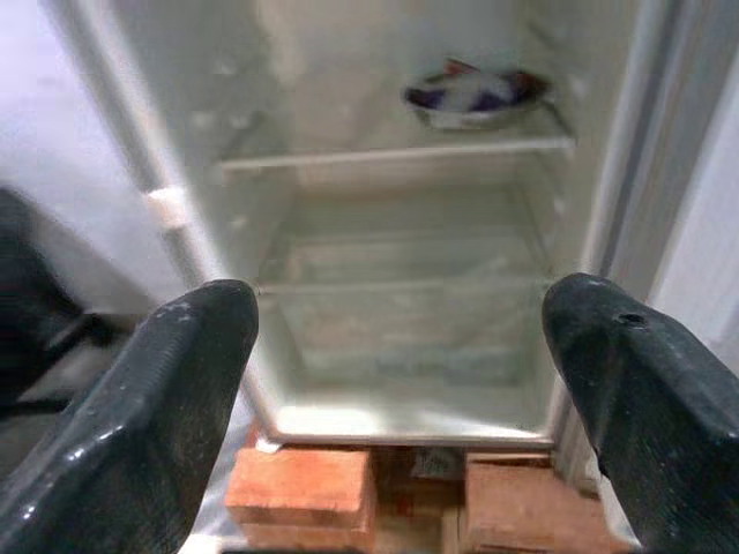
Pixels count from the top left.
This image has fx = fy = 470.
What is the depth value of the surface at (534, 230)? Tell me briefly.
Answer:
The estimated depth of the surface at (534, 230) from the camera is 64.6 centimeters.
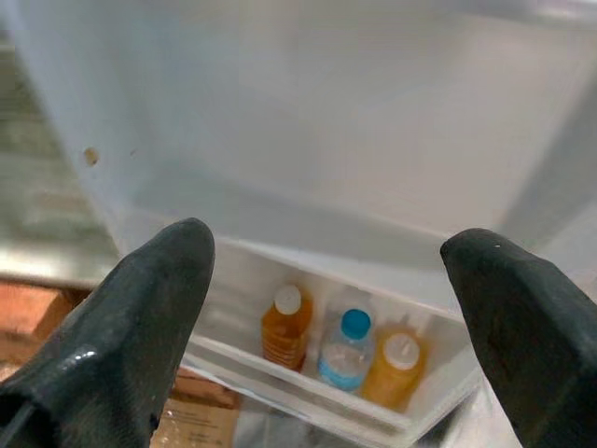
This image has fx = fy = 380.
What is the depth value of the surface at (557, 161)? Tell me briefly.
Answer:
The estimated depth of the surface at (557, 161) from the camera is 22.1 centimeters.
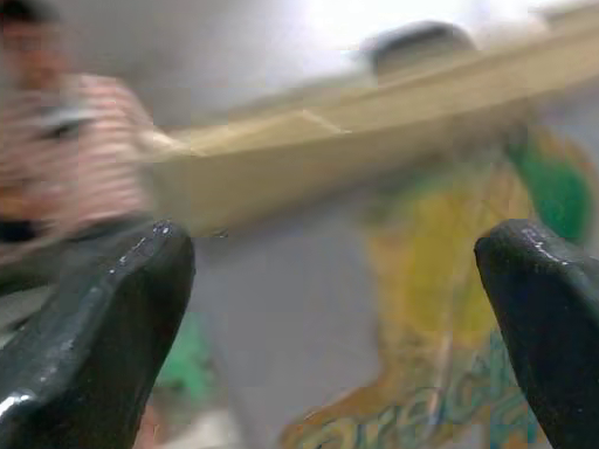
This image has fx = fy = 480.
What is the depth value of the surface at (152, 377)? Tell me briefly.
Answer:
The estimated depth of the surface at (152, 377) from the camera is 8.3 centimeters.
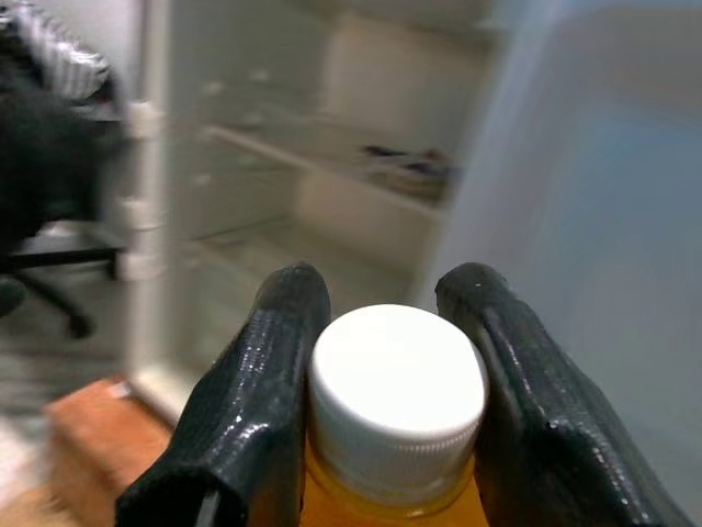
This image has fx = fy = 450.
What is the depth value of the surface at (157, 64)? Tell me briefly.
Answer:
The estimated depth of the surface at (157, 64) from the camera is 52.6 centimeters.
